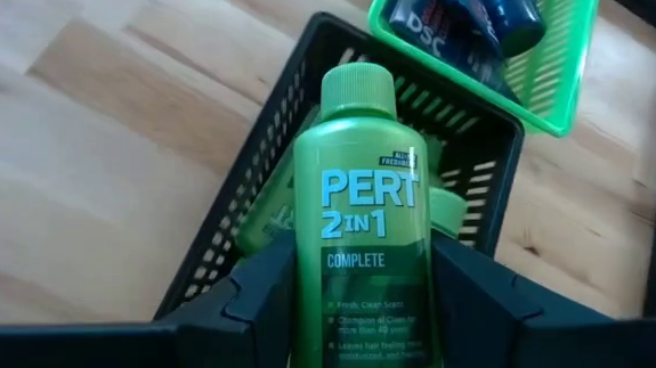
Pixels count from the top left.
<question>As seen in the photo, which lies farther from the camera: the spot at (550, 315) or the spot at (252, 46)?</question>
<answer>the spot at (252, 46)</answer>
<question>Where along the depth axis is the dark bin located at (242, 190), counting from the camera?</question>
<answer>approximately 0.142 m</answer>
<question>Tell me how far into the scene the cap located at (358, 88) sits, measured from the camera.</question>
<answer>approximately 0.098 m</answer>
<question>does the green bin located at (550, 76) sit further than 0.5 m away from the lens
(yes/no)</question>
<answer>no</answer>
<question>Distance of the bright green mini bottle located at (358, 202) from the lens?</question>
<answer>approximately 0.084 m</answer>
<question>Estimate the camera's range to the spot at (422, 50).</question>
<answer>approximately 0.175 m</answer>
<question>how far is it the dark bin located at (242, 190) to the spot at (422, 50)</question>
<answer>approximately 0.108 m</answer>
